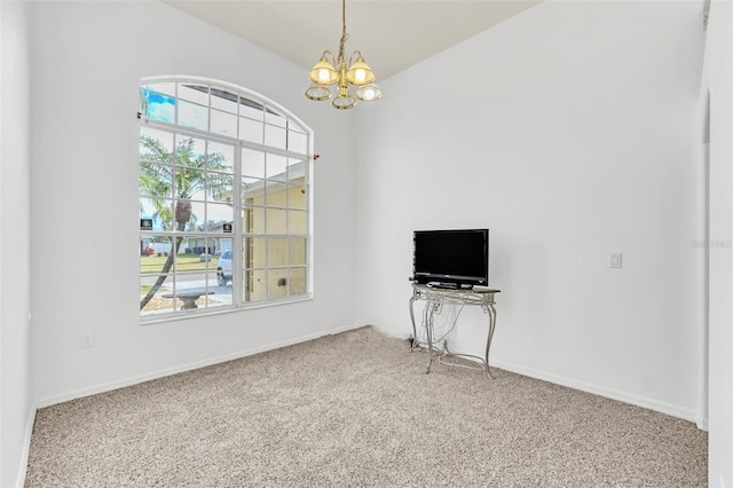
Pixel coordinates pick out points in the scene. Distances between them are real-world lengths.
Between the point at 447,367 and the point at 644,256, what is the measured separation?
188cm

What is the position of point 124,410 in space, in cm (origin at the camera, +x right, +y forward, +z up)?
(-174, 253, -120)

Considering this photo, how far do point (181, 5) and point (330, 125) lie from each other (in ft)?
6.43

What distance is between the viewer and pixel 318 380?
10.2 ft

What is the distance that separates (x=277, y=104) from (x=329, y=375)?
3.03 m

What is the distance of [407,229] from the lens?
4.29 m

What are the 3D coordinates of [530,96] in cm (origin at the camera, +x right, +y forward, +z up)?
(151, 324, 135)

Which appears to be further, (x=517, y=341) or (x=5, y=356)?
(x=517, y=341)

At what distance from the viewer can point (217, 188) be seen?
3.67 m

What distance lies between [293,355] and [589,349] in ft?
9.07

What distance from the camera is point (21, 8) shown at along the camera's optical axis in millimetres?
2062

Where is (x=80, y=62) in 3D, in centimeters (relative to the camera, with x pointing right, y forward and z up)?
(-225, 278, 143)

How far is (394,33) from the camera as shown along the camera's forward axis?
362 centimetres

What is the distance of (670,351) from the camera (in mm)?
2533

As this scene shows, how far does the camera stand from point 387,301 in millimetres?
4512

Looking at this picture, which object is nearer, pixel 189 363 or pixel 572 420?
pixel 572 420

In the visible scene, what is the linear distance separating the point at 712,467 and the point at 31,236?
4.21m

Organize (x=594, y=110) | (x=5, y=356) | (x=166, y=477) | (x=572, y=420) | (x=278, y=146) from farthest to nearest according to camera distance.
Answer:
(x=278, y=146) → (x=594, y=110) → (x=572, y=420) → (x=166, y=477) → (x=5, y=356)

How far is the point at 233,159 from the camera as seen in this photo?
12.4ft

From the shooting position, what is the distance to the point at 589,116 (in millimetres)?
2895

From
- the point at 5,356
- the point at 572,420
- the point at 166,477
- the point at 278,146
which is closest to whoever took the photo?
the point at 5,356

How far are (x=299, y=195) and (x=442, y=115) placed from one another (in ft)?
6.42
